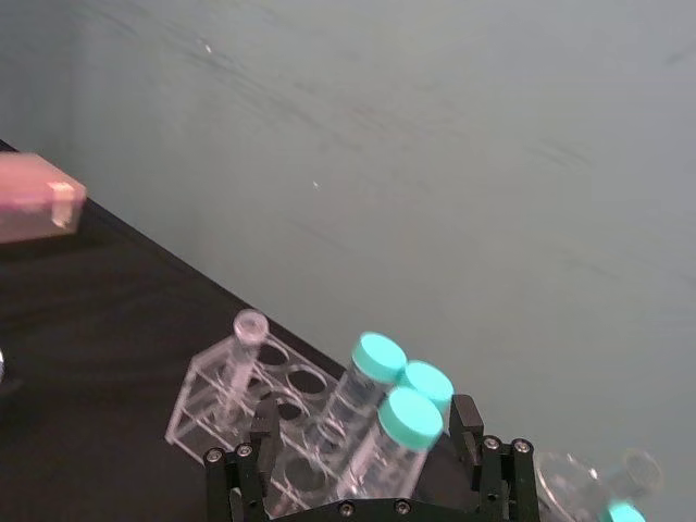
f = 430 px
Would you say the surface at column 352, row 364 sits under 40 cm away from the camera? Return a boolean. True
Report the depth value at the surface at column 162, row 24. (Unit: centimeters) ~84.6 cm.
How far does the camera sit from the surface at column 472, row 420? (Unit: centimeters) ~14.4 cm.
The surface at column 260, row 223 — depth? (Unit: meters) ~0.877 m.
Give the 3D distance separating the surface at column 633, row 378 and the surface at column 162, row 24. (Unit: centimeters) ~106.4 cm.
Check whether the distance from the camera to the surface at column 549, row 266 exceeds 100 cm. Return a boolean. False
